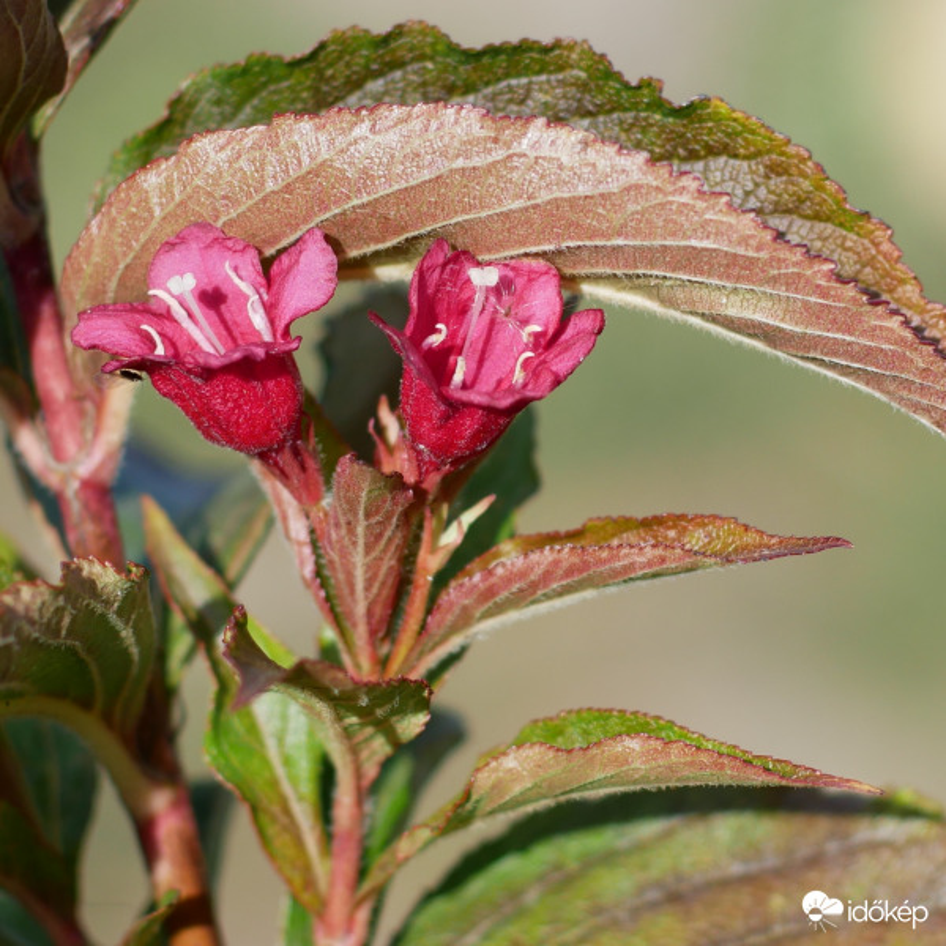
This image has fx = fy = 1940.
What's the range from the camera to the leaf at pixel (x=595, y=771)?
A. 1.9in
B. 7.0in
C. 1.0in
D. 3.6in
B. 7.0in
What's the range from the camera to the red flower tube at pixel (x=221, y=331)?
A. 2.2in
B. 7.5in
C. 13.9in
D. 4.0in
B. 7.5in
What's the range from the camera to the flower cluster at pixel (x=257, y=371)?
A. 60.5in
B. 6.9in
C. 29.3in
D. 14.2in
B. 6.9in
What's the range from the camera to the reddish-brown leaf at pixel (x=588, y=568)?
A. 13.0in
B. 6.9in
B. 6.9in
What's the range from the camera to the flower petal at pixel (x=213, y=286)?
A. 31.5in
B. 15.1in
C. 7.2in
C. 7.2in
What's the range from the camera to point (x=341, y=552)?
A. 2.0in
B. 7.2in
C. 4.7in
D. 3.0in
B. 7.2in
